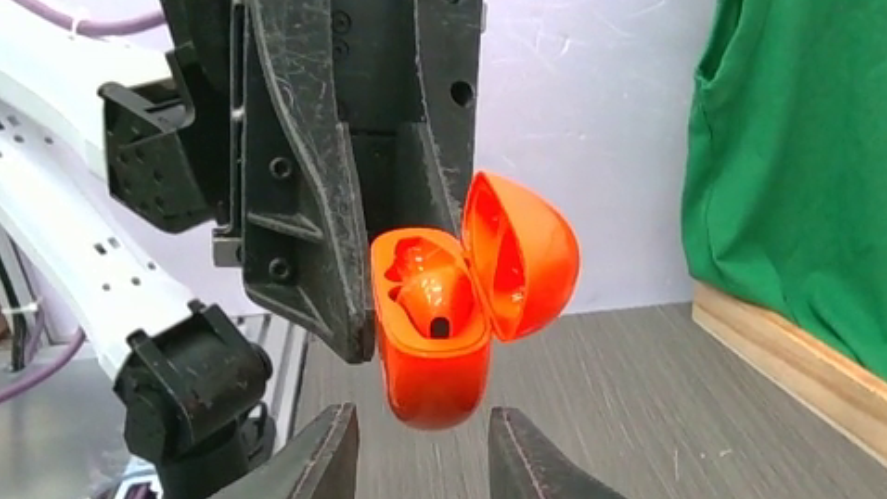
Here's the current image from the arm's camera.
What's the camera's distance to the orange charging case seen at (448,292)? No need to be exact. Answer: 138 millimeters.
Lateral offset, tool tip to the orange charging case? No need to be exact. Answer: 5 millimeters to the right.
